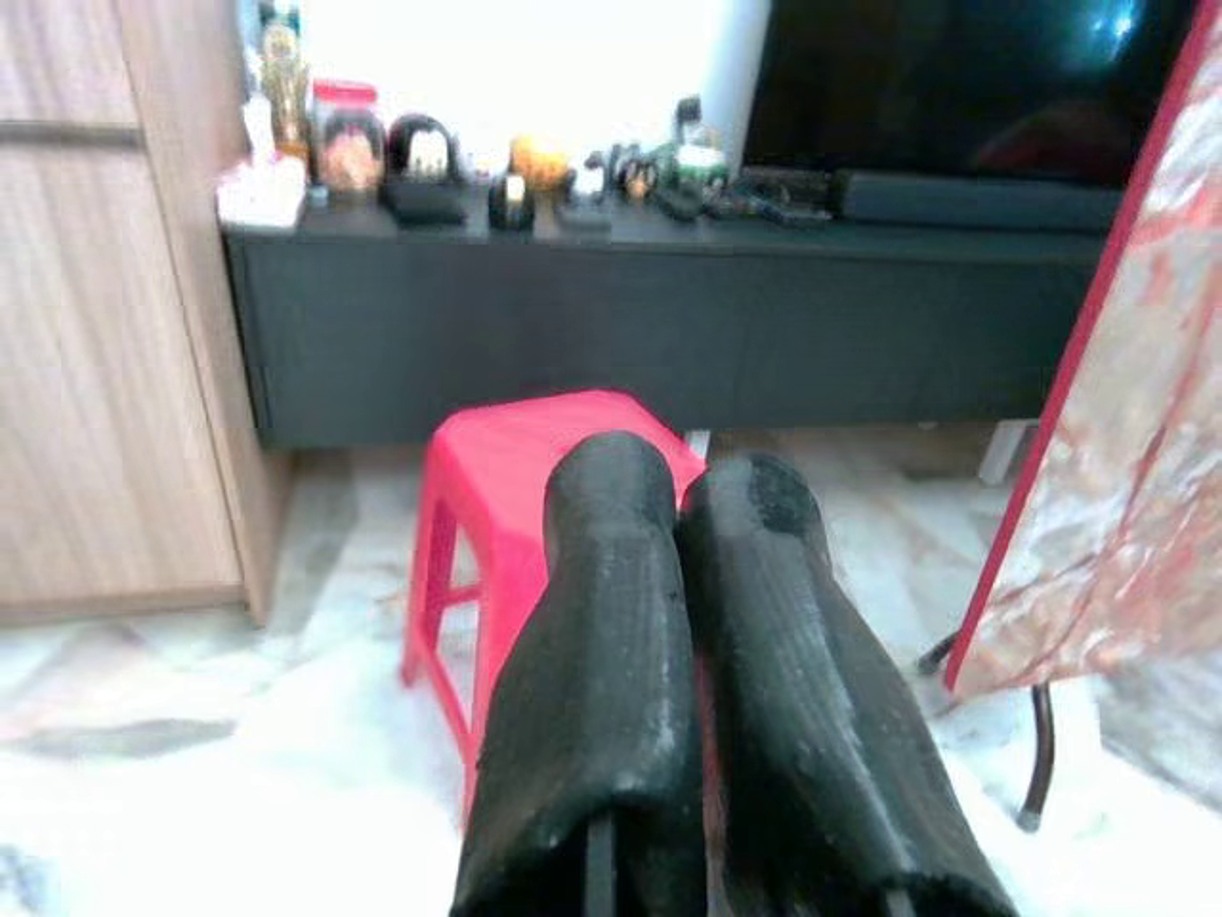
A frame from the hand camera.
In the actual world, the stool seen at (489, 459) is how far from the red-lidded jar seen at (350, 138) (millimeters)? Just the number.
672
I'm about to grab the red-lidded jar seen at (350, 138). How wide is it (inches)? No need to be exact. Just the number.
4
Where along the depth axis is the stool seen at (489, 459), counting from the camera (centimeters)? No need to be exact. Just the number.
83
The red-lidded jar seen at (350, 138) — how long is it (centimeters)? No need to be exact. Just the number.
16
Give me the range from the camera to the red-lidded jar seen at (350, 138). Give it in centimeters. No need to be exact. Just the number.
119
